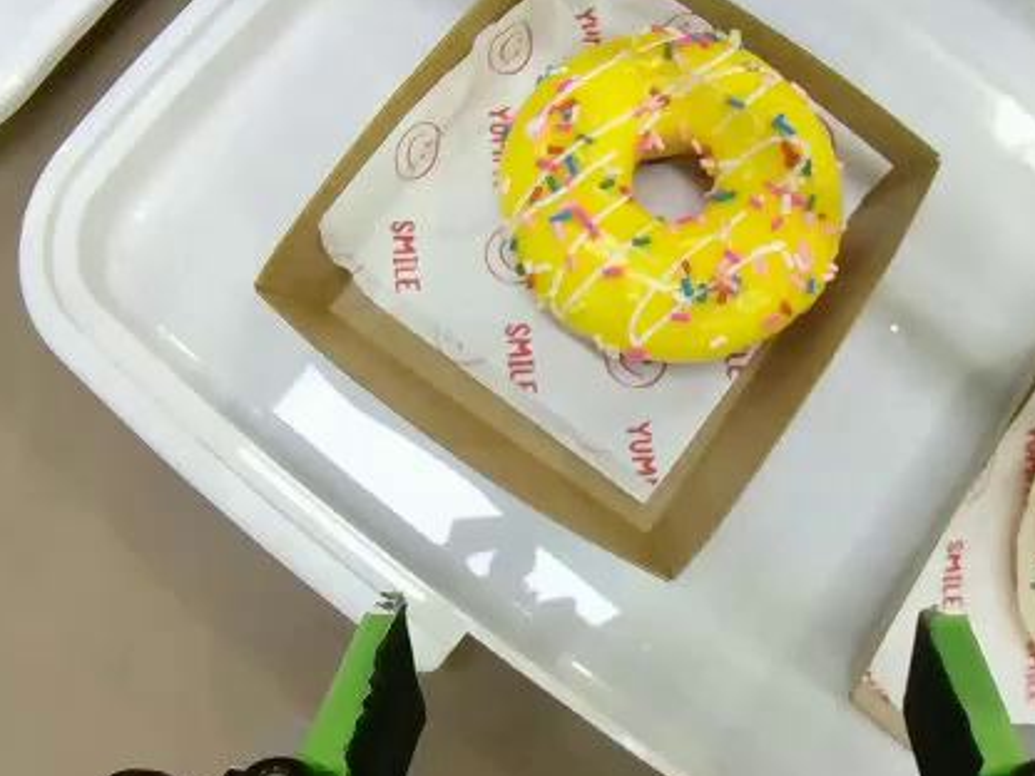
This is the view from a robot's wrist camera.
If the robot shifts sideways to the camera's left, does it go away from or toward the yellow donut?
away from
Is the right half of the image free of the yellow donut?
no
